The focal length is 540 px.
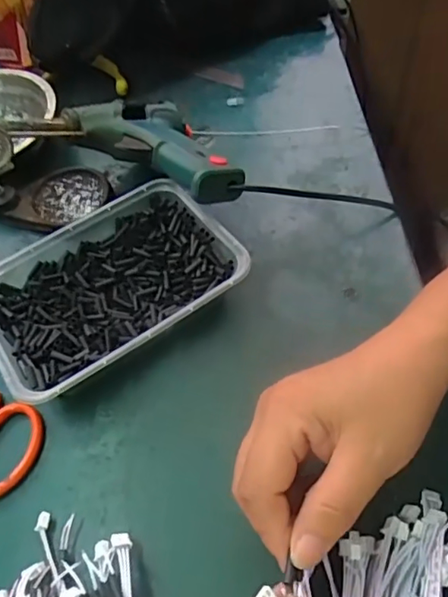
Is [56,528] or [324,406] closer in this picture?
[324,406]

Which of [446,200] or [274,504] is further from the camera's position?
[446,200]

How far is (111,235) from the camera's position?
1.278ft

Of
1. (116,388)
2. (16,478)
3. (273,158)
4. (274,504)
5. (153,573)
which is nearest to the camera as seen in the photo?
(274,504)

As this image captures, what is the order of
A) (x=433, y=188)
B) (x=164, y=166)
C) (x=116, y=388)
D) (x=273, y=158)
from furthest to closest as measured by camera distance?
(x=433, y=188) → (x=273, y=158) → (x=164, y=166) → (x=116, y=388)

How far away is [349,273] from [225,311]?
9.2 cm

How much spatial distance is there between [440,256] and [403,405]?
82.2 centimetres

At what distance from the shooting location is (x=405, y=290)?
1.208 feet

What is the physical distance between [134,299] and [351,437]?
0.197 metres

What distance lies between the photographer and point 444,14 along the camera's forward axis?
744 mm

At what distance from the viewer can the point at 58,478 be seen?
319mm

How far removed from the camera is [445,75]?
0.826 metres

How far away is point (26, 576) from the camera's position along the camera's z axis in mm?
284

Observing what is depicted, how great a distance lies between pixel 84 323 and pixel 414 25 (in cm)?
69.2

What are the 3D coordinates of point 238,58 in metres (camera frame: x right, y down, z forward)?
(0.014, -0.231, 0.523)

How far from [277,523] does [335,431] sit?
0.149 feet

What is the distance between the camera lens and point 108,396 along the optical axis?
13.67 inches

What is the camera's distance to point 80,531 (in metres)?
0.303

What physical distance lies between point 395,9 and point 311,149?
47.3cm

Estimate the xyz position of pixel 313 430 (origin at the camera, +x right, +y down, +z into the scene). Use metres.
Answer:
(0.038, 0.056, 0.231)

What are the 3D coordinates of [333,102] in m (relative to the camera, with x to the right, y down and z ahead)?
(0.096, -0.172, 0.474)

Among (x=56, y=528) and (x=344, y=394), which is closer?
(x=344, y=394)

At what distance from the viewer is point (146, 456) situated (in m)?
0.320
